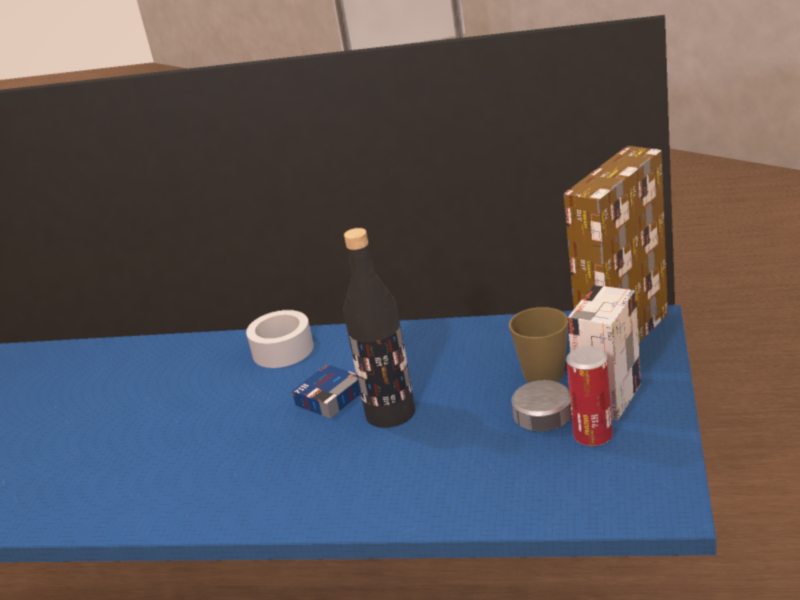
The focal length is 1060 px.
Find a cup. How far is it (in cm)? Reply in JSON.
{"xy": [540, 350], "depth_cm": 153.8}
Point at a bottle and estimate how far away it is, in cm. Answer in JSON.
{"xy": [376, 340], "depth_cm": 147.6}
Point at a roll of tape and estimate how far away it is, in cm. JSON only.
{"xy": [280, 347], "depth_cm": 172.5}
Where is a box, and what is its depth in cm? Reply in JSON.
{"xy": [621, 232], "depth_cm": 151.9}
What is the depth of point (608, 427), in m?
1.426
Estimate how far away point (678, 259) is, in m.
3.251
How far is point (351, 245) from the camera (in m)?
1.430
